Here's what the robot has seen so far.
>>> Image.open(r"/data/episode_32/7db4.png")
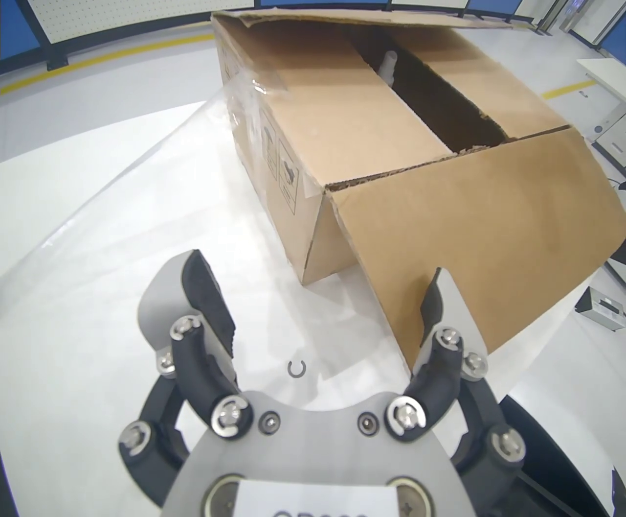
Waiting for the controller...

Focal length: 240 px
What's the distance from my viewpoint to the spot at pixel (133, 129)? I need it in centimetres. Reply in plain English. About 33.7 centimetres from the camera.
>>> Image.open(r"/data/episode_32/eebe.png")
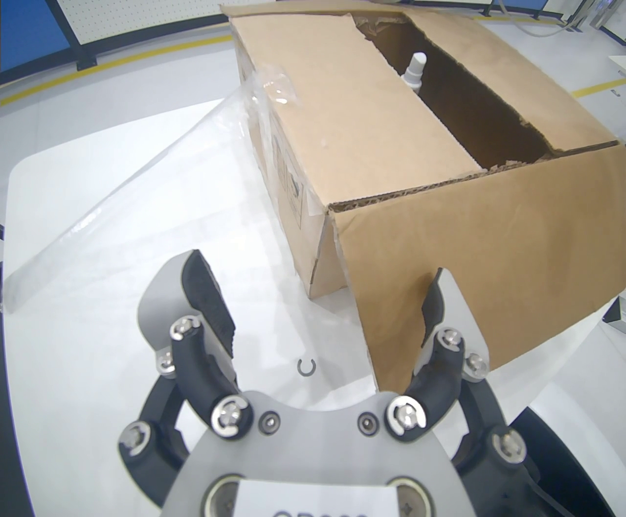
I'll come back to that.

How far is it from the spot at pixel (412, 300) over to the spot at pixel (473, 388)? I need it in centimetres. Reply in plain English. It comes to 5.6 centimetres.
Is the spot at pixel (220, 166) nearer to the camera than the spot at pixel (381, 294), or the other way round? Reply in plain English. The spot at pixel (381, 294) is the nearer one.
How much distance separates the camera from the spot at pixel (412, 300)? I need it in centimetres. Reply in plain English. Its depth is about 12.8 centimetres.
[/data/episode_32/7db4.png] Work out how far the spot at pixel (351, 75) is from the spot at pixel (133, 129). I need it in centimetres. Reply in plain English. approx 34.3 centimetres
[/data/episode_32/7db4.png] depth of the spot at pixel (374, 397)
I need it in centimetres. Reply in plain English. The camera is 6.1 centimetres from the spot at pixel (374, 397).
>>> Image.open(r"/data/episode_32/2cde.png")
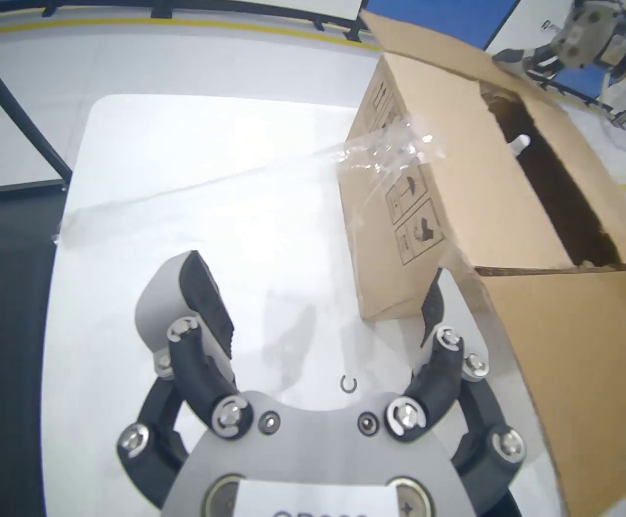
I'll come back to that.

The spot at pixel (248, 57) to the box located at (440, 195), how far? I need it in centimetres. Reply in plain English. Best guess: 188.5 centimetres.
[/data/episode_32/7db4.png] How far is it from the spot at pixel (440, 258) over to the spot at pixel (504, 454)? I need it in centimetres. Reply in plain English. roughly 9.2 centimetres
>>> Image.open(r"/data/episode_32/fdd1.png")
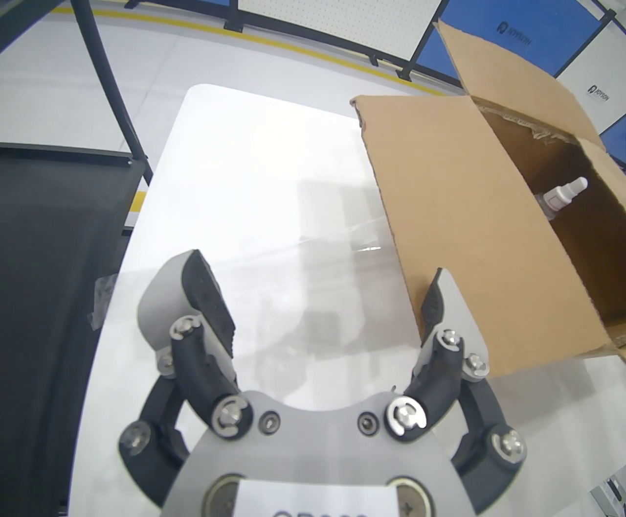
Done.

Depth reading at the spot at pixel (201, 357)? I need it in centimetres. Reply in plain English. 7.4 centimetres.
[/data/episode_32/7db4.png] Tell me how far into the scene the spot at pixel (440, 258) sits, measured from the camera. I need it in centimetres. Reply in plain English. Looks like 13.1 centimetres.
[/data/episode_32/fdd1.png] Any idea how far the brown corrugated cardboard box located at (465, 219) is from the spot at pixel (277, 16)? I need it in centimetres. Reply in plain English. Straight line: 235.2 centimetres.
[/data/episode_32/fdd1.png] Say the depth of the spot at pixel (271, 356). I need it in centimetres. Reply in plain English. Looks like 22.0 centimetres.
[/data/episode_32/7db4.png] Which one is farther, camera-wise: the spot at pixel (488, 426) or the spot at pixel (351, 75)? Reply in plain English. Looks like the spot at pixel (351, 75).
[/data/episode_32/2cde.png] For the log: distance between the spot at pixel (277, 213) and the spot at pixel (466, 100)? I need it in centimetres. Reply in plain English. Close to 23.7 centimetres.
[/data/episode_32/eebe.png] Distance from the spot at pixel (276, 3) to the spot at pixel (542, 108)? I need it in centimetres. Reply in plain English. I get 26.4 centimetres.
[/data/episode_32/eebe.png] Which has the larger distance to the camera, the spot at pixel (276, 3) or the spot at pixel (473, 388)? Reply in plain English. The spot at pixel (276, 3) is the more distant one.
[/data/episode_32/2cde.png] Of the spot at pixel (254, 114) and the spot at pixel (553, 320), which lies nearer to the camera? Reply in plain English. The nearer one is the spot at pixel (553, 320).
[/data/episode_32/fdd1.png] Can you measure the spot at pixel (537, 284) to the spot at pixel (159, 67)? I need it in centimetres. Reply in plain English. 192.5 centimetres or so.
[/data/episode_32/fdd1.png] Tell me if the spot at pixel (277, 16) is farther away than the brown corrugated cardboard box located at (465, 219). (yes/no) yes
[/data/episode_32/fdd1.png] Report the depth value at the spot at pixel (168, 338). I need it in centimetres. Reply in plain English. The camera is 8.3 centimetres from the spot at pixel (168, 338).
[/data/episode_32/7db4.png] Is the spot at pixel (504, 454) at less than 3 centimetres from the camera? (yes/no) no
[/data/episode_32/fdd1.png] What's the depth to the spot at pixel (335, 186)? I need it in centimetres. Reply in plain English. 33.5 centimetres or so.
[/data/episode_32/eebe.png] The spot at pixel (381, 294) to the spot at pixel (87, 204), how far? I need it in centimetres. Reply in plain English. Estimated: 38.0 centimetres.
